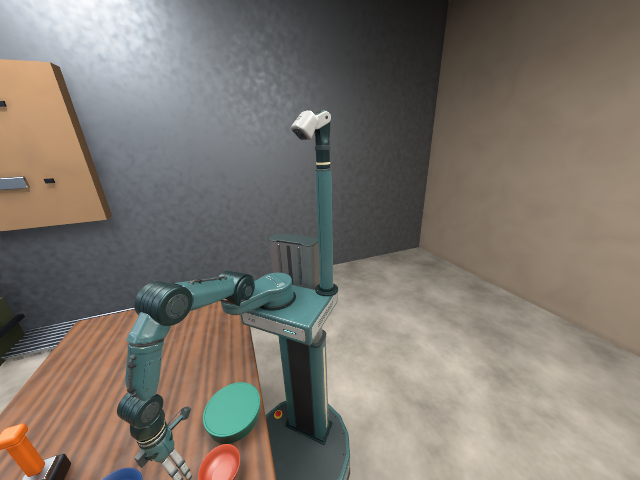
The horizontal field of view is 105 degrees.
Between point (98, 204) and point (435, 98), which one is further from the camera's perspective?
point (435, 98)

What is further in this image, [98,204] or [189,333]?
[98,204]

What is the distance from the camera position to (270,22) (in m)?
2.493

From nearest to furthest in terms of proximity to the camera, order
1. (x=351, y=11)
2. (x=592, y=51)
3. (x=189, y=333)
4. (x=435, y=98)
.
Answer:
(x=189, y=333) < (x=592, y=51) < (x=351, y=11) < (x=435, y=98)

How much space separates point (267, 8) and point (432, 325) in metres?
3.557

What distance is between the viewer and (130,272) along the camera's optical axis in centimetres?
278.4

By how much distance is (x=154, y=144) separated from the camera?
8.140 feet

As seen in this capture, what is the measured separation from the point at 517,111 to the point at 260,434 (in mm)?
3466

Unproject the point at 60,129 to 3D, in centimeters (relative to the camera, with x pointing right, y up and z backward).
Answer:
(-221.2, 94.2, -209.7)

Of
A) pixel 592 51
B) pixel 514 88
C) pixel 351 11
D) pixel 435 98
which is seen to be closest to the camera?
pixel 592 51

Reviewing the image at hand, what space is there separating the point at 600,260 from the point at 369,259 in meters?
2.409

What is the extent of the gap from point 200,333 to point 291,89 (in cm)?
265.6

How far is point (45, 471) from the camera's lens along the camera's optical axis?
26.15 inches

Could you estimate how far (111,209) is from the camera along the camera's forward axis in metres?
2.530

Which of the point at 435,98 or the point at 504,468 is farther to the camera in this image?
the point at 435,98

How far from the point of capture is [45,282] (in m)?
2.533

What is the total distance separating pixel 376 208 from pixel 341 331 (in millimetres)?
1976

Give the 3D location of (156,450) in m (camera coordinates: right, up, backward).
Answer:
(-0.376, -0.484, -0.566)

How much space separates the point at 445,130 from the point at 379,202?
130.3 cm

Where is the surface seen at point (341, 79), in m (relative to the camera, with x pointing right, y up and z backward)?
(0.255, 1.901, -2.914)

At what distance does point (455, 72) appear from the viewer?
123.13 inches

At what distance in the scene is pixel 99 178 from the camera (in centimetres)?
241.4

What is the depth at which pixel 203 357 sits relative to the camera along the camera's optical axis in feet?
3.599
